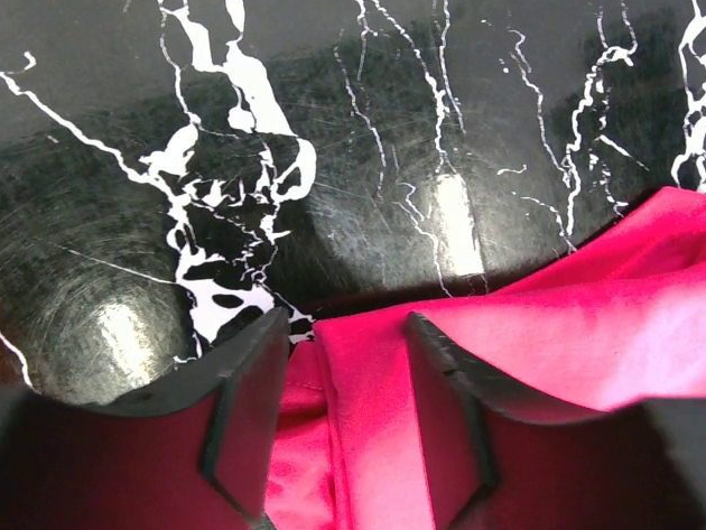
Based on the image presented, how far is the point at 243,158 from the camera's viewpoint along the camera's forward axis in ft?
0.46

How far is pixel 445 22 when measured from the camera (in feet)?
0.51

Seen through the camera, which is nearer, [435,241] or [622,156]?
[435,241]

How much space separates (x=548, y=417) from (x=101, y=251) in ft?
0.43

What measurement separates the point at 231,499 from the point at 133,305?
0.08m

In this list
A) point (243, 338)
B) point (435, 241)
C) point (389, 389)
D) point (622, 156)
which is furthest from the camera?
point (622, 156)

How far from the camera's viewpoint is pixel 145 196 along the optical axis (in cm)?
13.5

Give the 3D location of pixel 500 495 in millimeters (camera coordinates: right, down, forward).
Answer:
(21, 33, 62)

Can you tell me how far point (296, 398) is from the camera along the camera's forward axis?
14.7cm

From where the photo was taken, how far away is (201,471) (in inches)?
2.58

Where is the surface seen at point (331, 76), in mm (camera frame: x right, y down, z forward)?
(-7, -63, 145)

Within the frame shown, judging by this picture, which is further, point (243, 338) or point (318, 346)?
point (318, 346)

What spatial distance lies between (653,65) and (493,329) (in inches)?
5.38

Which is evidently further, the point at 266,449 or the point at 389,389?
the point at 389,389

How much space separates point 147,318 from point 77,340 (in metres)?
0.02

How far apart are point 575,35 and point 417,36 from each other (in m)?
0.07

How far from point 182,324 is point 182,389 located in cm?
6.9

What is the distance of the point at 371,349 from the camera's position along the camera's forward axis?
14.6cm

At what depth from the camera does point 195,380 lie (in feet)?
0.28

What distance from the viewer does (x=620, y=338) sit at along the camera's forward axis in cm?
16.1

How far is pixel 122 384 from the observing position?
142 mm

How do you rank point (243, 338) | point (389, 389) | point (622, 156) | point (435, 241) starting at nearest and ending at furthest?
1. point (243, 338)
2. point (389, 389)
3. point (435, 241)
4. point (622, 156)

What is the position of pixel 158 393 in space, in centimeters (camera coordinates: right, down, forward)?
(-3.5, 2.3, 7.7)
